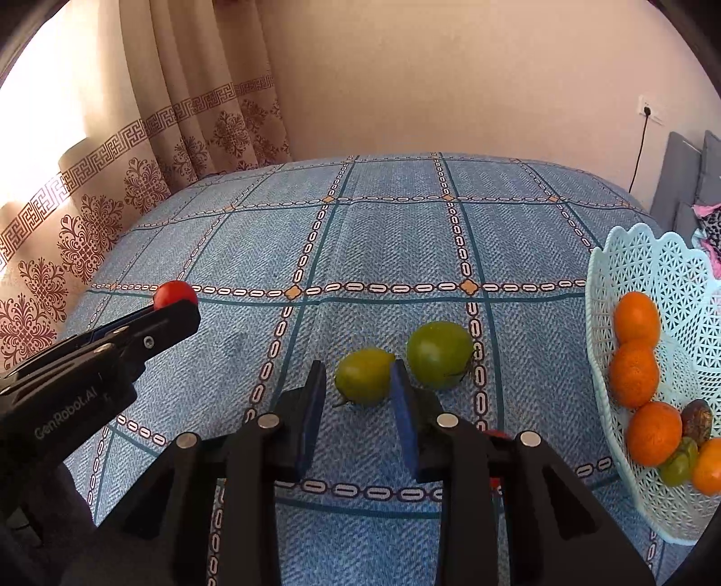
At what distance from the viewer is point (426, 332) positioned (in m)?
0.135

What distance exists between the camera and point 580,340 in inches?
5.31

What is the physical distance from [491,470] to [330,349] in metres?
0.118

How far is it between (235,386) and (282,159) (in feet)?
3.385

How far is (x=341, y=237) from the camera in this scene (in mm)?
234

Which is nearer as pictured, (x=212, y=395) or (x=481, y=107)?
(x=212, y=395)

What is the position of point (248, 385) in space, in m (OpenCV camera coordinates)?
(-0.067, 0.054, 0.155)

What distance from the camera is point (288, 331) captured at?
0.178 m

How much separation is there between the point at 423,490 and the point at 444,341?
7.5cm

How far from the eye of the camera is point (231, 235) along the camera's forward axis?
26.0cm

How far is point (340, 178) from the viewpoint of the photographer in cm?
32.3

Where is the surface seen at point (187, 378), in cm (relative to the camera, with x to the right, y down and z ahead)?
(-11.8, 5.6, 16.0)

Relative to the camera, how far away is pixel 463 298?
17.5 centimetres

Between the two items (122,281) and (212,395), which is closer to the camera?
(212,395)

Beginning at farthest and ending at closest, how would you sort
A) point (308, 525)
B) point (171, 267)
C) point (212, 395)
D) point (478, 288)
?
point (171, 267) → point (478, 288) → point (212, 395) → point (308, 525)

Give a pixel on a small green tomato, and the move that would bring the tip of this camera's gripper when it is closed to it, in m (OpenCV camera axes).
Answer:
(364,377), offset (0.002, -0.002, -0.014)

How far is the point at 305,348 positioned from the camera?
169 millimetres

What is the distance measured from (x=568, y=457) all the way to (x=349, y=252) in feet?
0.676
